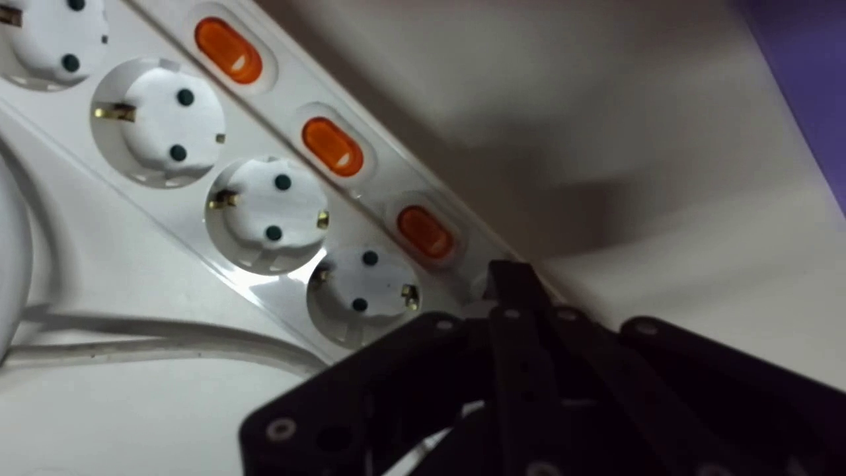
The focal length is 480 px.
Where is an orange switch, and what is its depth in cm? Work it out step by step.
Location: (221, 43)
Endpoints: (216, 64), (241, 35)
Size in pixels = sqrt((241 - 216)**2 + (64 - 35)**2) = 38 px
Real size ~ 1.1 cm
Depth = focal length * real size / size in pixels = 480 * 1.1 / 38 = 13.9 cm
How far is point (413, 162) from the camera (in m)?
0.157
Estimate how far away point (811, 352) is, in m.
0.237
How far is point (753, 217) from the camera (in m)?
0.218
